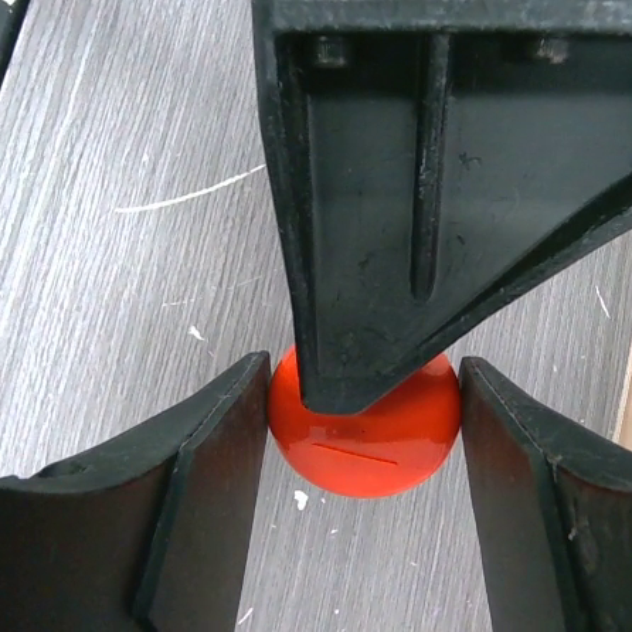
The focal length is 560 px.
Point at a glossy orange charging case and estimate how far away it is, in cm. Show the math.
Pixel: (366, 441)
Endpoints: (269, 419), (458, 429)
Apparent span = sqrt((458 - 269)^2 + (429 - 419)^2) = 189 px
Physical span ≈ 4.6 cm
Depth = focal length * physical span / apparent span = 560 * 4.6 / 189 = 13.6 cm
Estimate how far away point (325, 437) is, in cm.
13.3
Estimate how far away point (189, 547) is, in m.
0.09
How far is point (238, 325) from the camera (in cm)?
29.4
